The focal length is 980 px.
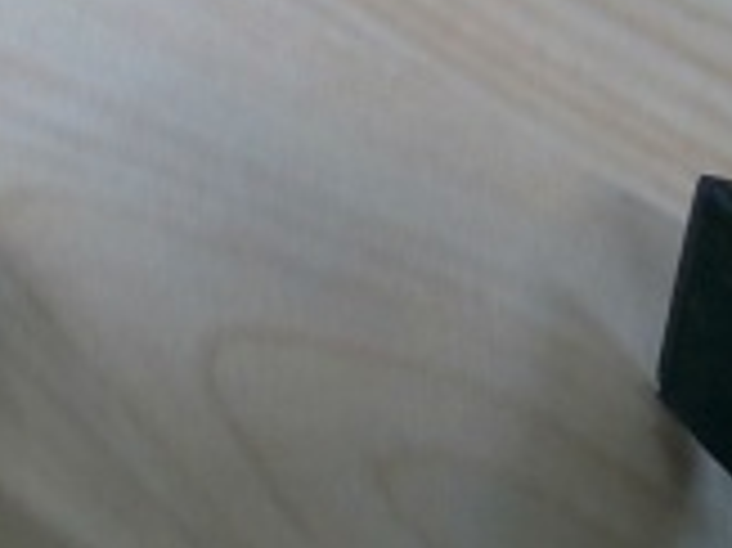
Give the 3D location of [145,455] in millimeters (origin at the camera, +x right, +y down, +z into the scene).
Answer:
(-23, 19, 100)

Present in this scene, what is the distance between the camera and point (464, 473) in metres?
0.105

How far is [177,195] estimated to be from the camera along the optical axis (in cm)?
11.1

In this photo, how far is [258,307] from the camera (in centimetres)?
10.8

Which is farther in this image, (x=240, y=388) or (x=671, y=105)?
(x=671, y=105)

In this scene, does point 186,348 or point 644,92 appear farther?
point 644,92

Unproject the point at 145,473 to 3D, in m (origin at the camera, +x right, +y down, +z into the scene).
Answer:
(-0.023, 0.020, 0.099)

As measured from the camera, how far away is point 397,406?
106 millimetres

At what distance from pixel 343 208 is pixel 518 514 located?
0.122ft

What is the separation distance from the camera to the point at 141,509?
0.098m

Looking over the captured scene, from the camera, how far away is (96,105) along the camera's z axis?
0.113 m

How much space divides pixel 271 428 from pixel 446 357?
0.068 feet

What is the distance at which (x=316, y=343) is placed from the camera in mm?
107

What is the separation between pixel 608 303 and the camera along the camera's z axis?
11.5cm

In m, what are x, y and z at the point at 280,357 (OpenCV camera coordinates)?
(-0.009, 0.009, 0.106)

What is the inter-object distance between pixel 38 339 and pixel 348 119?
45 millimetres

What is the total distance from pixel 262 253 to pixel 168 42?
0.031 meters

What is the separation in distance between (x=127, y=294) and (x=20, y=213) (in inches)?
0.63

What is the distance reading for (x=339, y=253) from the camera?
112mm

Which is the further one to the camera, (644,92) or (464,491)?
(644,92)
